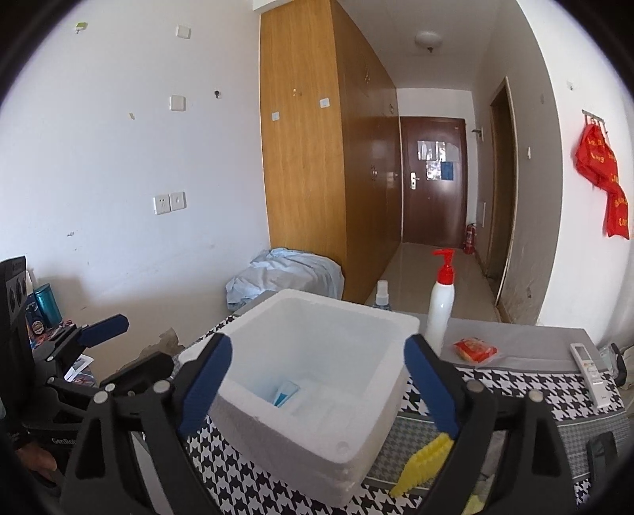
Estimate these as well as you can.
Q: Estimate the camera's range to the spot at pixel x=170, y=226. Measure in centimeters. No need to be exact. Write numbers in words.
A: one hundred two centimetres
Q: Estimate the camera's range to the spot at pixel x=247, y=95. Measure in centimeters. No need to be exact. Write numbers in words.
A: one hundred twenty-five centimetres
Q: How much distance separates the camera from the spot at pixel x=486, y=297 in centimeters? No need to be exact. Write numbers in words.
A: one hundred ninety-three centimetres
Q: Does the spot at pixel x=223, y=115 lie beyond 50 centimetres of the camera?
A: yep
